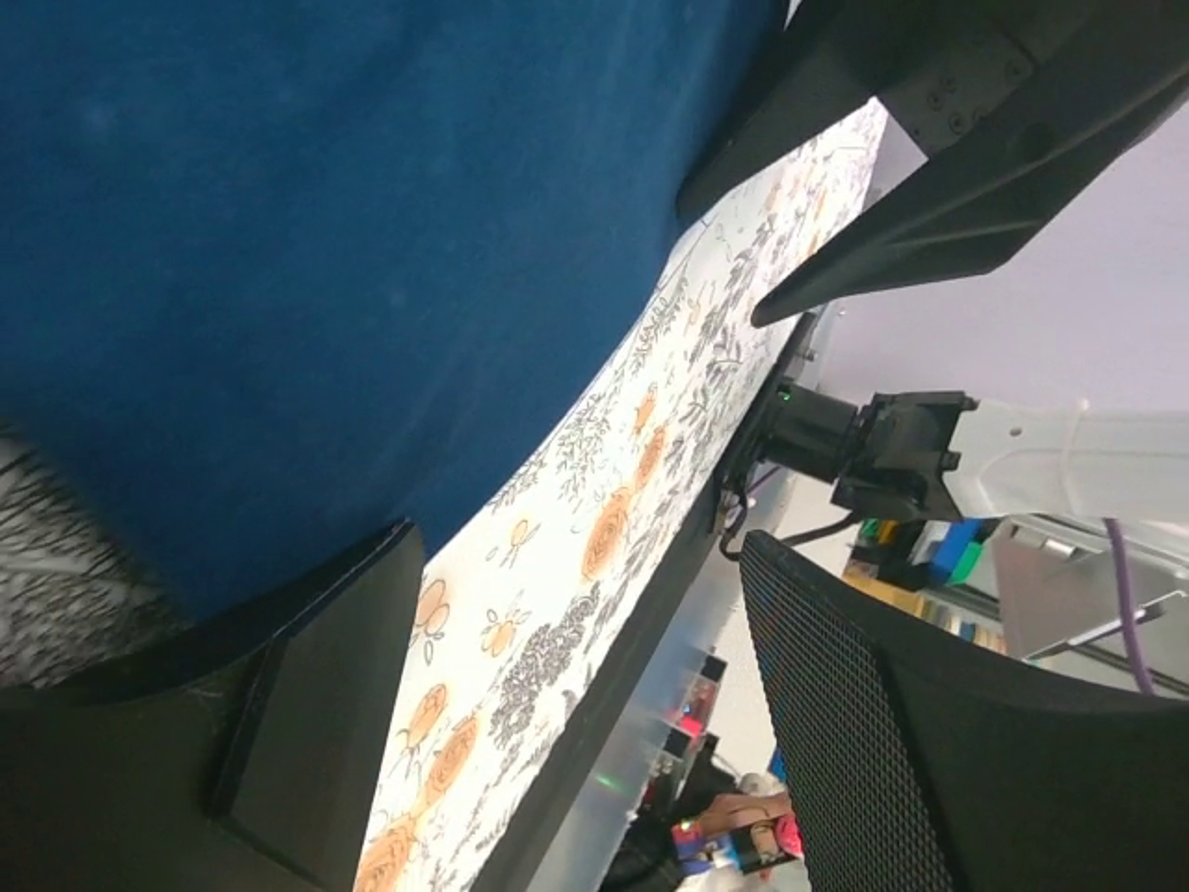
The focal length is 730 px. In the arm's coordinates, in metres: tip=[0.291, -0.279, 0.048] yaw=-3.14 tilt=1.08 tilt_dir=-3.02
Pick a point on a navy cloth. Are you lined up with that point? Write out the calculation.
Navy cloth: pixel (327, 246)
Going straight down, the gripper lands at: (443, 485)
Gap right in the picture ≈ -0.016 m
Gap up in the picture ≈ 0.066 m
Picture right, in the arm's axes = (cos(yaw), sin(yaw)) = (cos(-3.14), sin(-3.14)) = (-1.000, -0.002)
Picture up, in the arm's axes = (-sin(yaw), cos(yaw)) = (0.002, -1.000)
Move = gap right * picture right + gap up * picture up = -0.016 * (-1.000, -0.002) + 0.066 * (0.002, -1.000) = (0.016, -0.066) m
New position = tip + move = (0.291, -0.279) + (0.016, -0.066) = (0.307, -0.345) m
Distance to move = sqrt(0.016^2 + (-0.066)^2) = 0.068 m
Lined up (within 0.02 m)? 0.068 >= 0.02, so no
